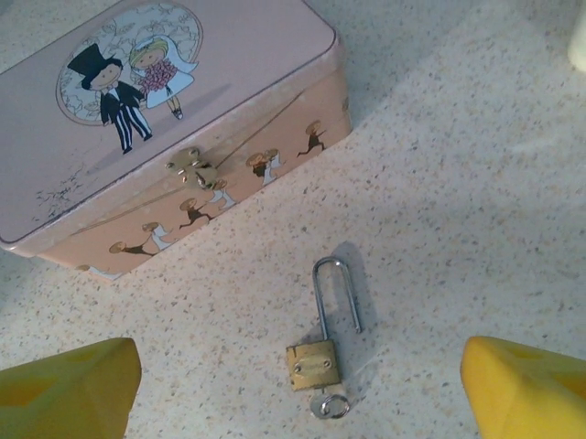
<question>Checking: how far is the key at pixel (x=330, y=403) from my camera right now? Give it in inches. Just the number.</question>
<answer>8.3</answer>
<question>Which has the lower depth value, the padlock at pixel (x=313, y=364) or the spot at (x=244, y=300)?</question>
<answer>padlock at pixel (x=313, y=364)</answer>
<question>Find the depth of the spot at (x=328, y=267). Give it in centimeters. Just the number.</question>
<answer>24.6</answer>
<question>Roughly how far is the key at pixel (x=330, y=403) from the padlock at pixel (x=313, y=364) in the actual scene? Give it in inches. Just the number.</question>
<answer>1.0</answer>
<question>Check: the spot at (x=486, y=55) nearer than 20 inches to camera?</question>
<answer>yes</answer>
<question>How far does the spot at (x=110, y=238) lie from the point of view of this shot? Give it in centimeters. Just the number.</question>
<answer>24.2</answer>
